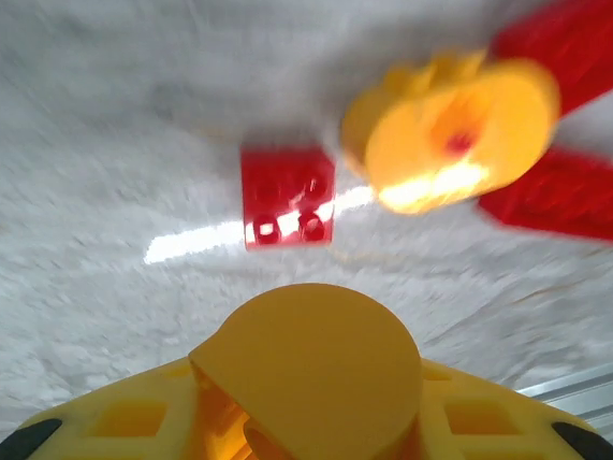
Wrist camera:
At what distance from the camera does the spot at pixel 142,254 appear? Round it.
16 cm
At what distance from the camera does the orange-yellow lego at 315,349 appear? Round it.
7 cm
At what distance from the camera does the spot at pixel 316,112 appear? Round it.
15 cm
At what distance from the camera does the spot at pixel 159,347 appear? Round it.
18 cm
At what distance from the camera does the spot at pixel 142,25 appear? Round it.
13 cm
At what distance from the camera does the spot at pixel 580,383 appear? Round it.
25 cm
